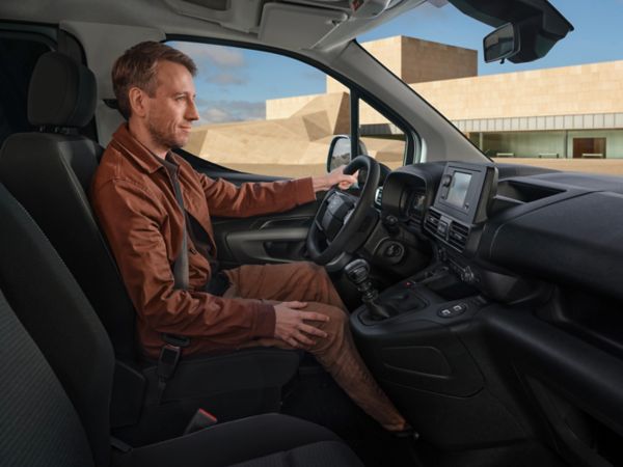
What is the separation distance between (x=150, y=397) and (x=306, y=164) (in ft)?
35.6

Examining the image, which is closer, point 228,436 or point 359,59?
point 228,436

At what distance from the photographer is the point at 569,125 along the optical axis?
2746 millimetres

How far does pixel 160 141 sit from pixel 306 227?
1.02 meters

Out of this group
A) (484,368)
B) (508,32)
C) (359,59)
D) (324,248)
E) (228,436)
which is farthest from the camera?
(359,59)

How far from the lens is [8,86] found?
2.91 meters

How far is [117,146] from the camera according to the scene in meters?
1.60

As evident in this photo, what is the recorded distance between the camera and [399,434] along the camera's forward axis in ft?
5.85

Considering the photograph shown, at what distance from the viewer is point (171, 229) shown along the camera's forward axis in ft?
5.31

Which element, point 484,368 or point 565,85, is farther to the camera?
point 565,85

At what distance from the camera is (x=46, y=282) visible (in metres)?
0.94

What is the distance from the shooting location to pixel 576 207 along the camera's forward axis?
1205 mm

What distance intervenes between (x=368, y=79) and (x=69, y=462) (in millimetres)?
2157

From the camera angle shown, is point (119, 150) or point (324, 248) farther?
point (324, 248)

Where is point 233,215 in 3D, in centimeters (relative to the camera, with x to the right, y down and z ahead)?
(-34, -8, 233)

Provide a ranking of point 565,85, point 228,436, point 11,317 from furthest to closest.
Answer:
point 565,85, point 228,436, point 11,317

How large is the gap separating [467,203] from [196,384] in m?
0.91

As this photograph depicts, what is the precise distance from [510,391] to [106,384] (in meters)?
0.96

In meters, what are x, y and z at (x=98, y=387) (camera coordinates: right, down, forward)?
(-0.39, 0.28, 0.99)

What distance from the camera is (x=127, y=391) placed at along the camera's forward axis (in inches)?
58.9

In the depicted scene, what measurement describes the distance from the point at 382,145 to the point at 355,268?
5.66 ft

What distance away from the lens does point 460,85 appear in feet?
51.1

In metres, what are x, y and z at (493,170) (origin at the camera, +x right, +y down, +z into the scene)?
(0.46, -0.16, 1.36)
